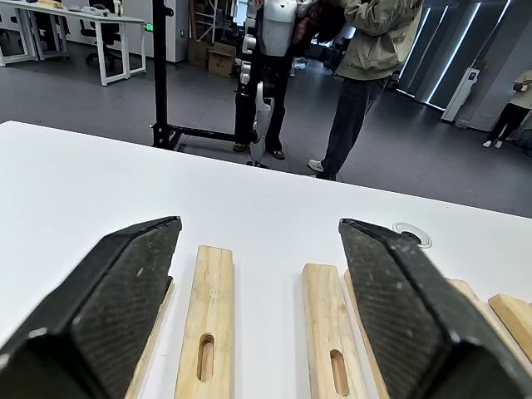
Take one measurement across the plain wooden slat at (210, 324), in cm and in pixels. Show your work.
Real size ≈ 3.5 cm
Endpoints: (186, 321), (232, 328)
Size in pixels = √((232 - 186)² + (328 - 321)²) = 47 px
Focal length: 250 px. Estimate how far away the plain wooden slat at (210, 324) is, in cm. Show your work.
Depth = focal length × real size / size in pixels = 250 × 3.5 / 47 = 18.6 cm
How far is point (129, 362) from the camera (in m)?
0.064
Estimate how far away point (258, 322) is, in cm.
22.8
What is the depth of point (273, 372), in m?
0.196
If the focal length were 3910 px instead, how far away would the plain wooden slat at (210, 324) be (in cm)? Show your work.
Depth = focal length × real size / size in pixels = 3910 × 3.5 / 47 = 291.2 cm
